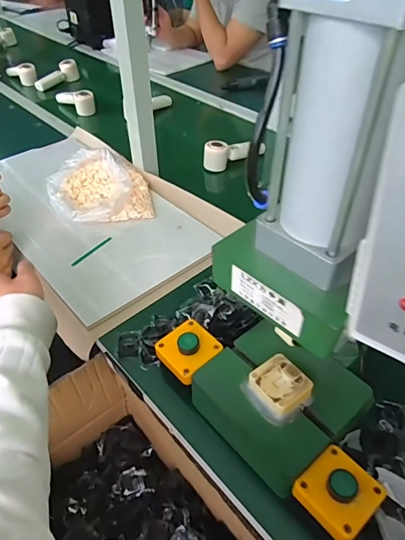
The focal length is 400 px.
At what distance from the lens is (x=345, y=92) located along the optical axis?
0.224 m

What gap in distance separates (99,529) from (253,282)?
0.544 meters

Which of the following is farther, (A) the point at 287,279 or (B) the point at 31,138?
(B) the point at 31,138

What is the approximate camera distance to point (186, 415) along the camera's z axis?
0.512 metres

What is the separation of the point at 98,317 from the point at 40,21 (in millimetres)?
1859

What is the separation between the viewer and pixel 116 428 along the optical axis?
735 millimetres

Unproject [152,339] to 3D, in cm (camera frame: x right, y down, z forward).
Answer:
(-7.3, 10.1, 58.7)

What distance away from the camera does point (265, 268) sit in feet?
1.028

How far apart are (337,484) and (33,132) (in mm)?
1094

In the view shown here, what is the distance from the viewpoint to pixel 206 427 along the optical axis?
50.2 cm

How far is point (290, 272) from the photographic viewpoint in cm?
30.6

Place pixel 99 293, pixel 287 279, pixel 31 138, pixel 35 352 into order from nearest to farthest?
1. pixel 287 279
2. pixel 35 352
3. pixel 99 293
4. pixel 31 138

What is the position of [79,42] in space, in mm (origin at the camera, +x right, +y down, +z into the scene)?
(-509, -943, 1688)

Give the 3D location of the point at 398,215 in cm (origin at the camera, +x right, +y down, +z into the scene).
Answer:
(10.0, -2.8, 20.7)

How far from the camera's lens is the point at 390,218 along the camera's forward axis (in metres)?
0.211

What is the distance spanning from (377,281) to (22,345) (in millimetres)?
349

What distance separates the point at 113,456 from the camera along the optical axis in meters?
0.714

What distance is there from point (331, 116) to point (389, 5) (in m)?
0.064

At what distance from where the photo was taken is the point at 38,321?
456 millimetres

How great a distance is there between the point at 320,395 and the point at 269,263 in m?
0.233

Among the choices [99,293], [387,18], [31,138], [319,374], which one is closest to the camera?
[387,18]

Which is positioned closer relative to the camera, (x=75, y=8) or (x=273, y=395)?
(x=273, y=395)
